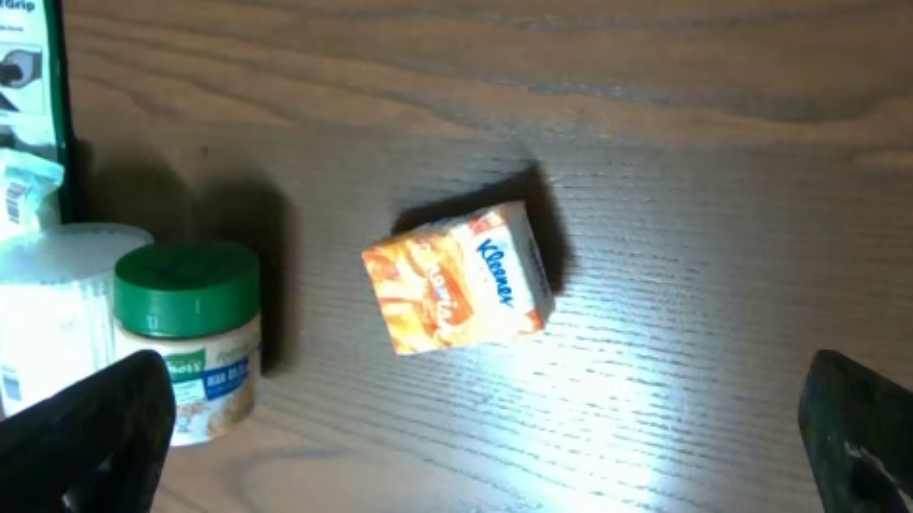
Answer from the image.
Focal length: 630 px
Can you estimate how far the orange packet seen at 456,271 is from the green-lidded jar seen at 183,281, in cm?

About 12.9 cm.

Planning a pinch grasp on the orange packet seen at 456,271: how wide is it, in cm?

About 5.2 cm.

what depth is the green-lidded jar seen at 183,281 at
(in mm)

About 284 mm.

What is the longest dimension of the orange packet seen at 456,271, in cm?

About 7.4 cm.

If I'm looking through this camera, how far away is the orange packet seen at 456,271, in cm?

About 25.6 cm.

